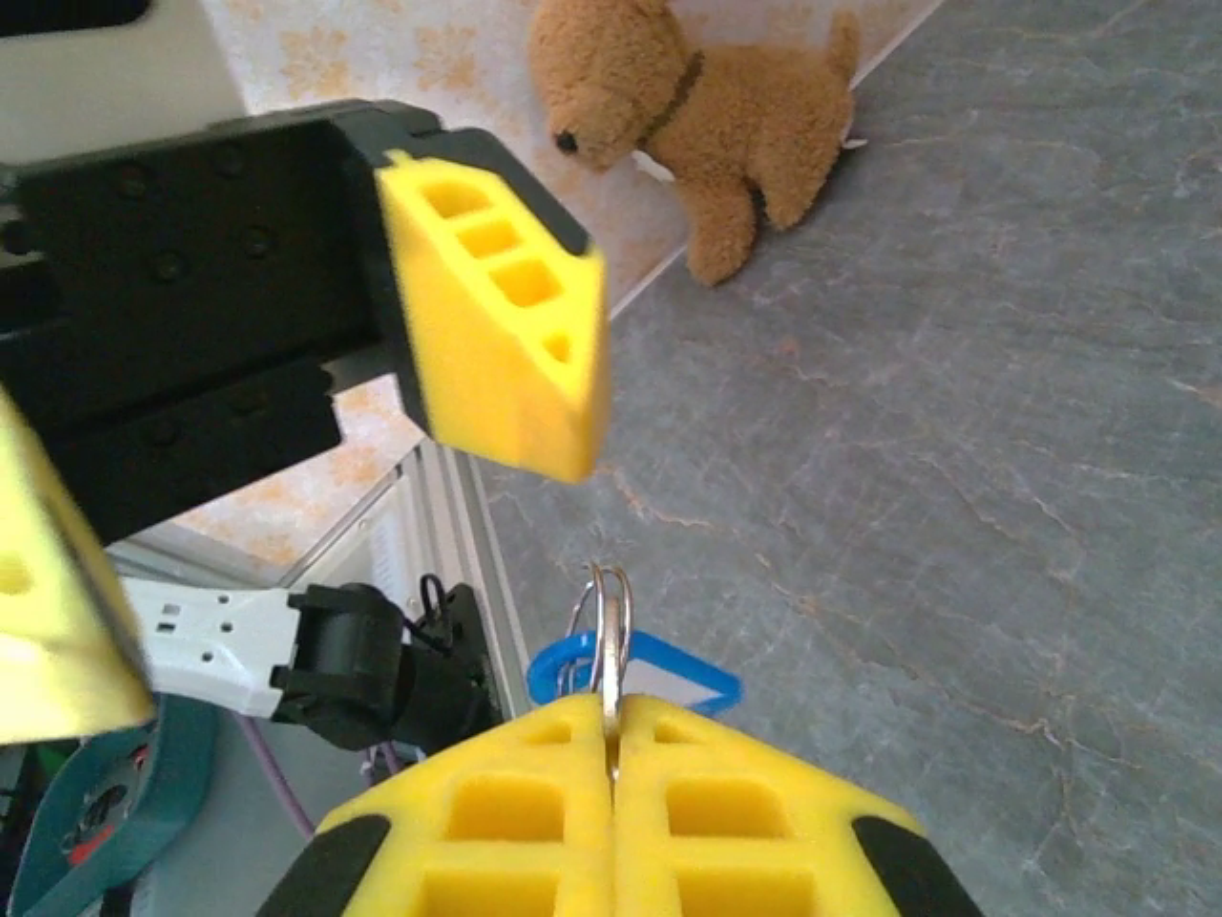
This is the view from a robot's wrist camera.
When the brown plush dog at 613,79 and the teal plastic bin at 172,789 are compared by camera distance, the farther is the teal plastic bin.
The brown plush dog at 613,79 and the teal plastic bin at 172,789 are 71cm apart.
